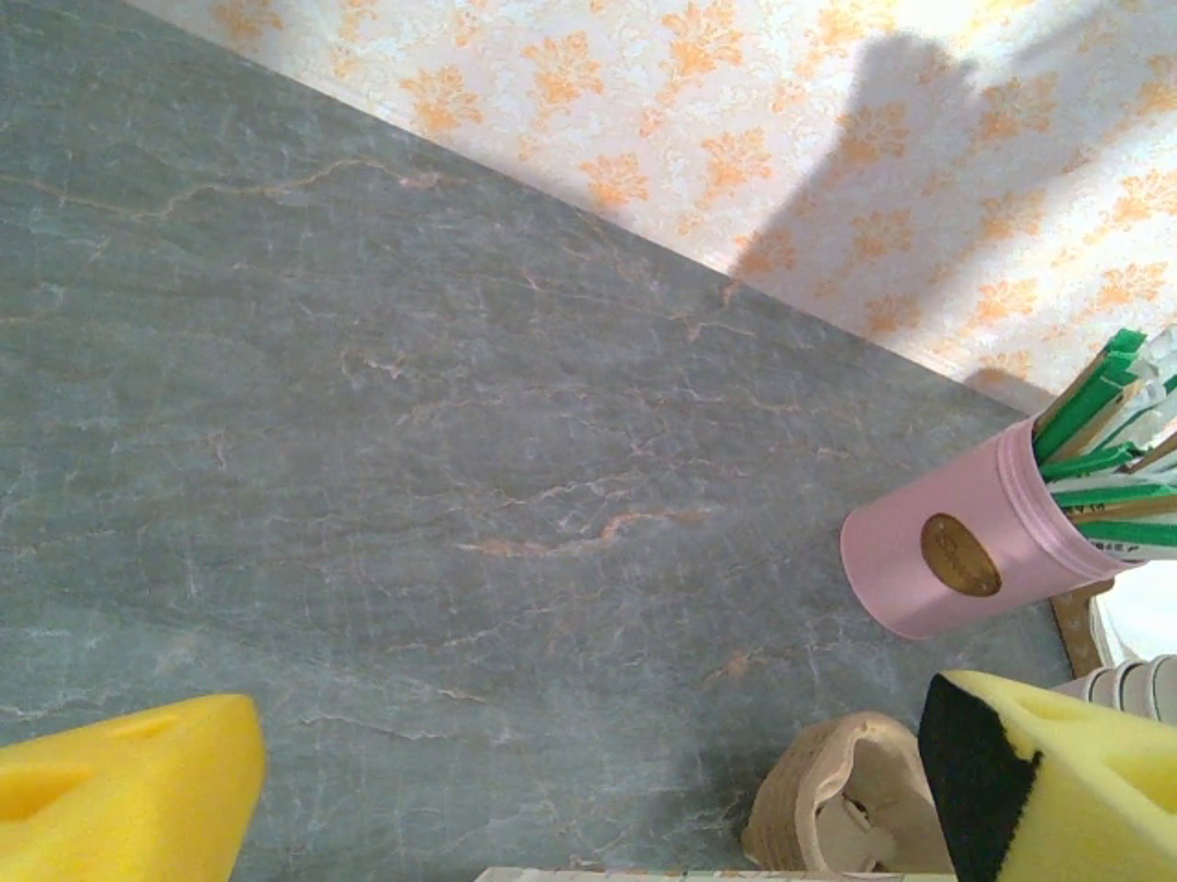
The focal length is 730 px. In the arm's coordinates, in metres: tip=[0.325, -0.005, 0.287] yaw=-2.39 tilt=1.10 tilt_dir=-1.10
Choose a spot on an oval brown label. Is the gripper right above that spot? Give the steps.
Oval brown label: pixel (962, 565)
Going straight down, the gripper lands at: (285, 845)
Error right in the image ≈ 0.355 m
Error up in the image ≈ 0.158 m
Image right, in the arm's axes = (cos(yaw), sin(yaw)) = (cos(-2.39), sin(-2.39)) = (-0.731, -0.683)
Image up, in the arm's axes = (-sin(yaw), cos(yaw)) = (0.683, -0.731)
Move = error right × image right + error up × image up = 0.355 × (-0.731, -0.683) + 0.158 × (0.683, -0.731) = (-0.152, -0.358) m
Target = tip + move = (0.325, -0.005) + (-0.152, -0.358) = (0.173, -0.363) m
Distance to move = √((-0.152)² + (-0.358)²) = 0.389 m
Lined up (within 0.02 m)? 0.389 ≥ 0.02, so no
